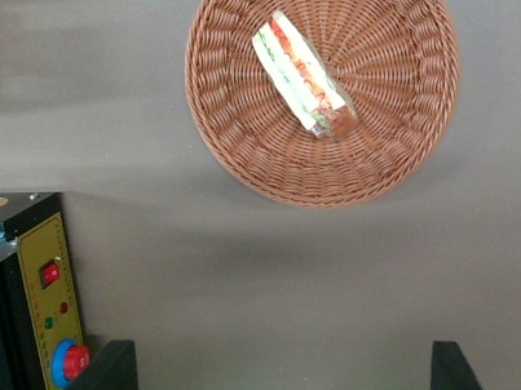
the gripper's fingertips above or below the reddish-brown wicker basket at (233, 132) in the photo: below
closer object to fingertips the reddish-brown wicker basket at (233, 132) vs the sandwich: sandwich
